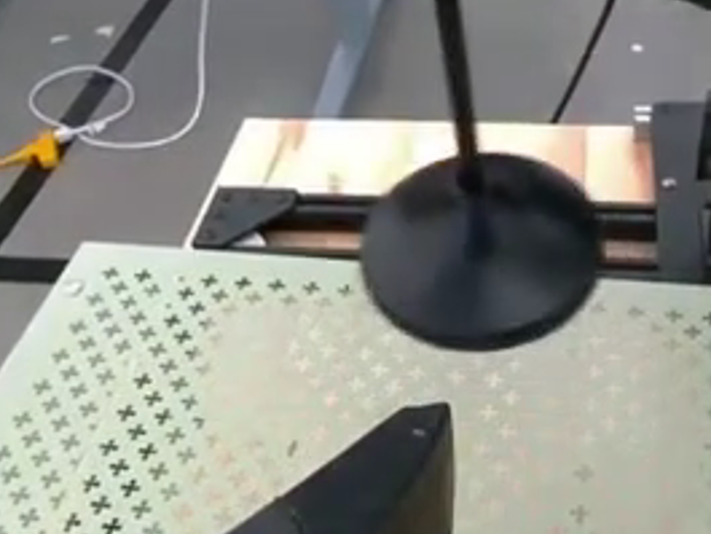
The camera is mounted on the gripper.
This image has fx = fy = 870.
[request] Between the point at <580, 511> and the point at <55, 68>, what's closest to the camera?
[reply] The point at <580, 511>.
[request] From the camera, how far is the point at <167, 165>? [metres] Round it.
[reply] 2.1 m.
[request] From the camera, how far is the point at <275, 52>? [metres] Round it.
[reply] 2.4 m.
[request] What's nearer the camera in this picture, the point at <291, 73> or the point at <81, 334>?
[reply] The point at <81, 334>.
